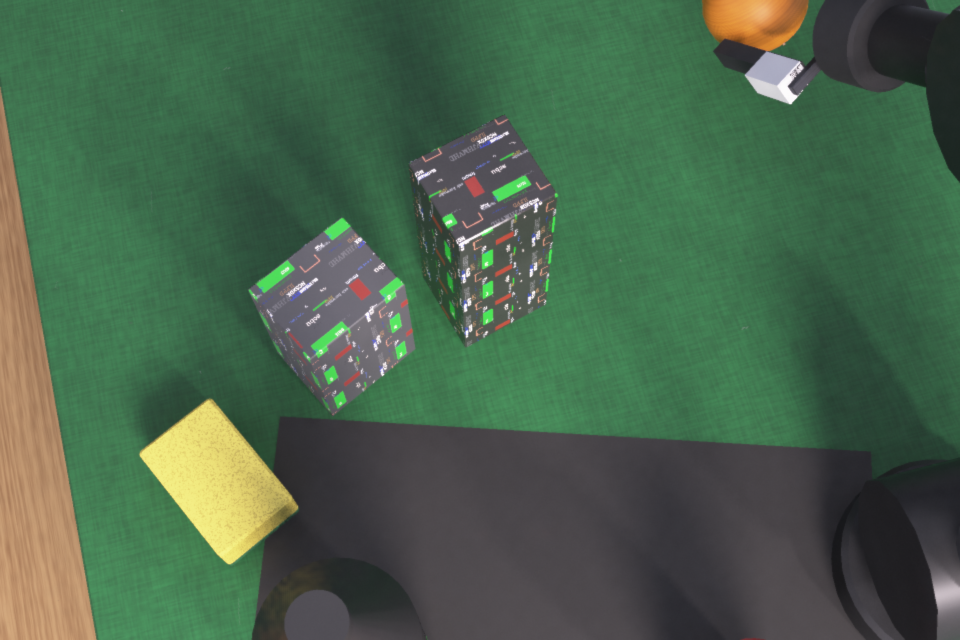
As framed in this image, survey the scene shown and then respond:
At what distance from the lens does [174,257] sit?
3.283 ft

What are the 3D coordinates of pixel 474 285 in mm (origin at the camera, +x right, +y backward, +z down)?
(-4, -868, -23)

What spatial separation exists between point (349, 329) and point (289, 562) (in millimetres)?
188

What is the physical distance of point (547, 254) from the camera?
0.891 m

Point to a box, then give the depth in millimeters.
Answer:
[336,315], 845 millimeters

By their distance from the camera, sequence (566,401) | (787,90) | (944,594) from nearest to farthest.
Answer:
(944,594)
(787,90)
(566,401)

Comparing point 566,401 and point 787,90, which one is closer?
point 787,90

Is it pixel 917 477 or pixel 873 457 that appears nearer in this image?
pixel 917 477

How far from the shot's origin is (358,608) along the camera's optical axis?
0.630 meters

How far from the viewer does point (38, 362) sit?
68.22 inches

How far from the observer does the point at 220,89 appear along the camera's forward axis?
1.052 metres

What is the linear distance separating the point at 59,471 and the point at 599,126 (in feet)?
3.189

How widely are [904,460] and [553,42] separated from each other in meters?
0.430

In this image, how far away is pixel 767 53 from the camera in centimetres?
92.4

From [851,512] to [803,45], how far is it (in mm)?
395

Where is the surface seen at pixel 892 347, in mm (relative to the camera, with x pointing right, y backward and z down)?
(308, -970, 21)

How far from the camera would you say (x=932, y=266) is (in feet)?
3.256

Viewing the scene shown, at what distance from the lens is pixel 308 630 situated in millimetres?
595
